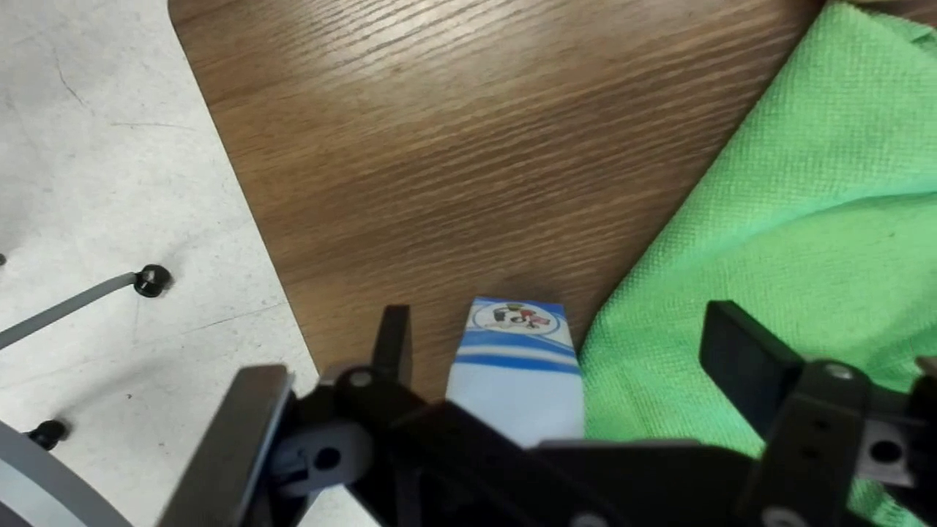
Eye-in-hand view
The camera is 21.8cm above the tabletop.
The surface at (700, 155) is 0.0cm above the tabletop.
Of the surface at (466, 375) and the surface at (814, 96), the surface at (814, 96) is lower.
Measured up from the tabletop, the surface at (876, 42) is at 1.9cm.
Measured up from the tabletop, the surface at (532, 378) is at 8.3cm.
